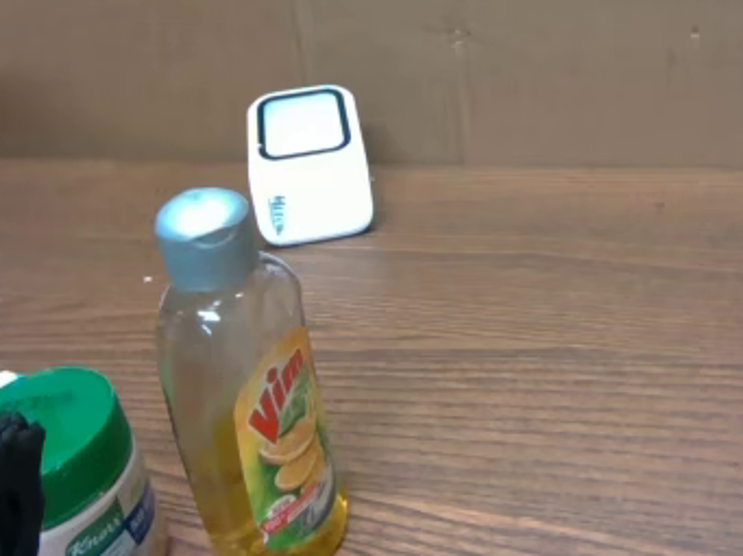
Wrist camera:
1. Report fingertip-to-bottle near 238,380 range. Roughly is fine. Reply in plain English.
Roughly 16 centimetres.
